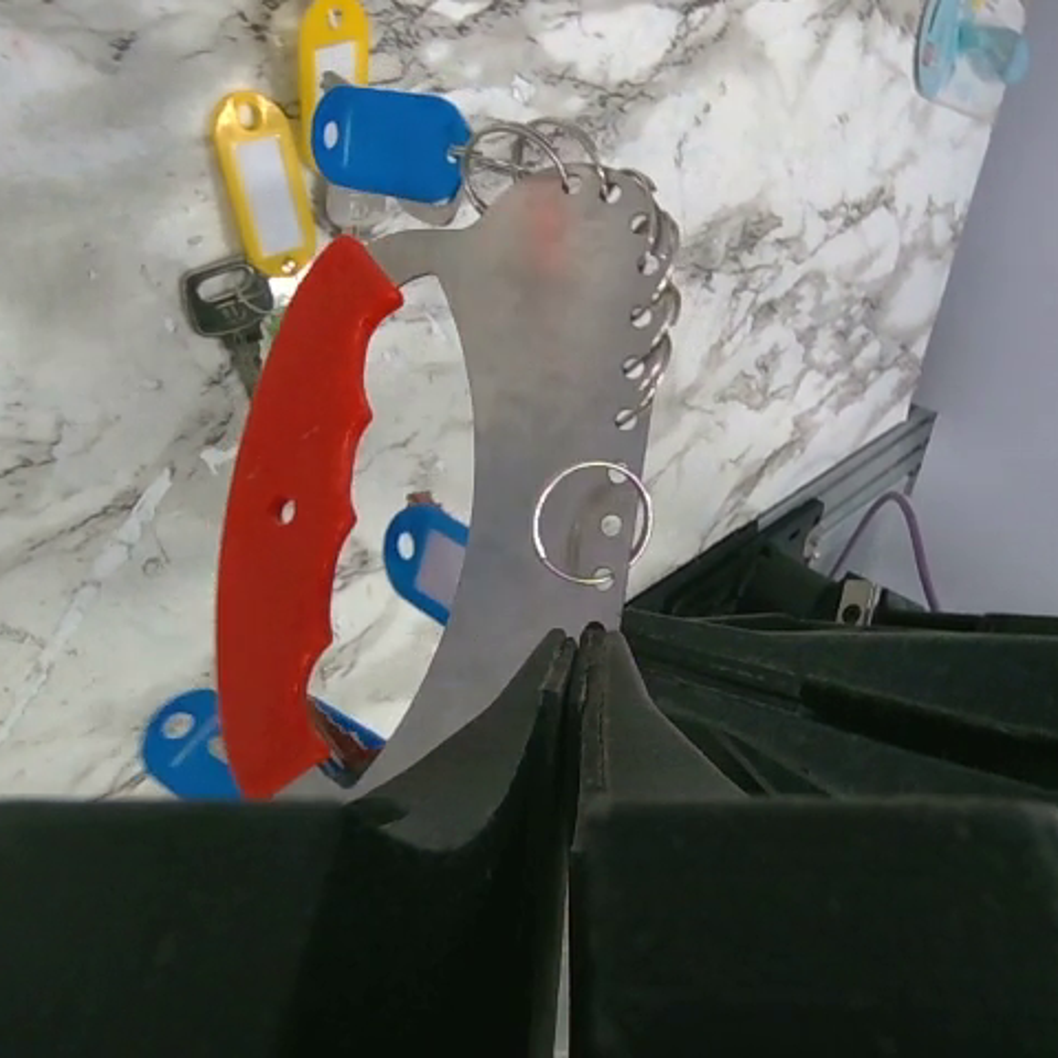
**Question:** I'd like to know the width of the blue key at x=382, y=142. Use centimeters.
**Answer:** 2.4 cm

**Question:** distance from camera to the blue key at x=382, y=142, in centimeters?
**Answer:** 21.9 cm

